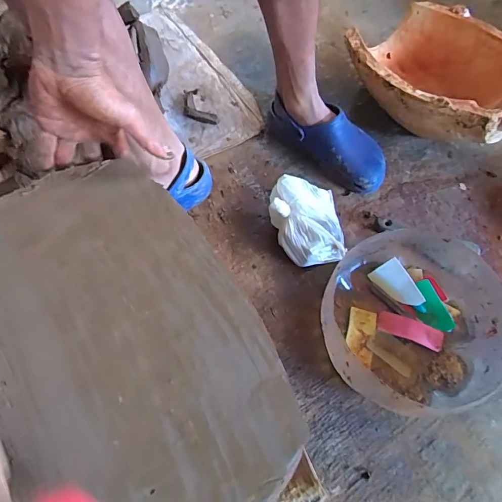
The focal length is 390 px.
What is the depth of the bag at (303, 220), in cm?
66.0
